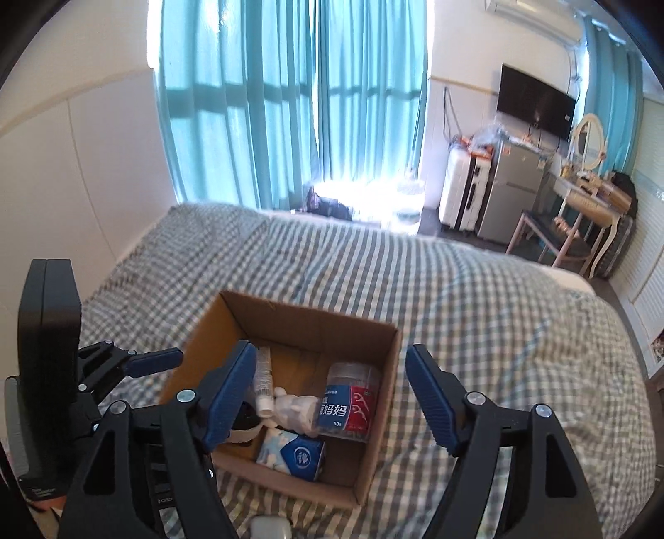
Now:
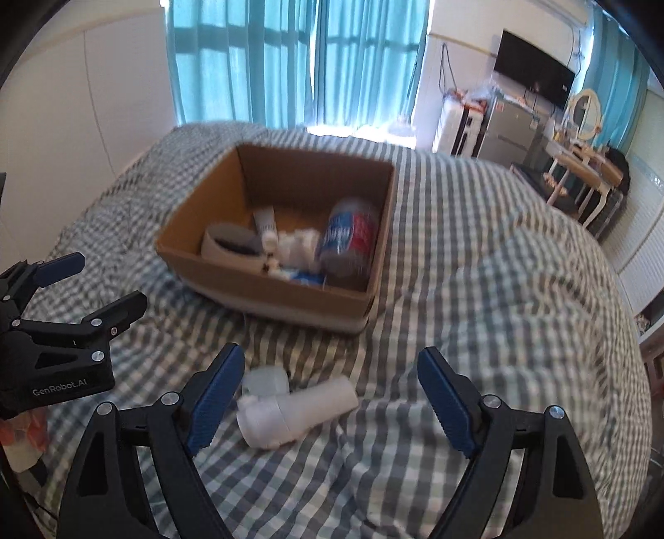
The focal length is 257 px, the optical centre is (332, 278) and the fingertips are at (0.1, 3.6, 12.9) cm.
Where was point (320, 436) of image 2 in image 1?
out of view
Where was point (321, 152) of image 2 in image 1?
[317, 310]
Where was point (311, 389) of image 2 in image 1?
out of view
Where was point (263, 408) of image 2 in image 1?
out of view
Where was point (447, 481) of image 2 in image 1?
out of view
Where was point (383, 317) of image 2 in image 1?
[380, 475]
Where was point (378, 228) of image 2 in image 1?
[378, 393]
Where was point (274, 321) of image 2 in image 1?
[273, 489]
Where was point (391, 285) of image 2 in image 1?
[391, 441]
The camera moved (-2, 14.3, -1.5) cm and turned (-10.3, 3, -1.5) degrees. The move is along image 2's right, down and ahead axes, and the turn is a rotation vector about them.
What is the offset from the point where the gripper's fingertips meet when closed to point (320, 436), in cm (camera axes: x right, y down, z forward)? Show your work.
Same point in image 1: out of view, so can't triangulate
Depth by eye ≈ 18.4 cm
Right of the camera ≈ -1.0 cm
Down from the camera ≈ 13.2 cm
Offset = (right, down, depth) − fingertips = (-1.0, 13.2, 18.4) − (0.1, 3.6, 12.9) = (-1.1, 9.6, 5.5) cm
Would the fingertips close on that exact spot? no
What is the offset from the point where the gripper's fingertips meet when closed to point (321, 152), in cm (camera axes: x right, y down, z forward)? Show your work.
Same point in image 1: (317, 310)
Lens distortion: too large to triangulate
Depth by eye ≈ 29.2 cm
Right of the camera ≈ -1.3 cm
Down from the camera ≈ -15.6 cm
Offset = (right, down, depth) − fingertips = (-1.3, -15.6, 29.2) − (0.1, 3.6, 12.9) = (-1.4, -19.2, 16.3) cm
Would the fingertips close on that exact spot? no
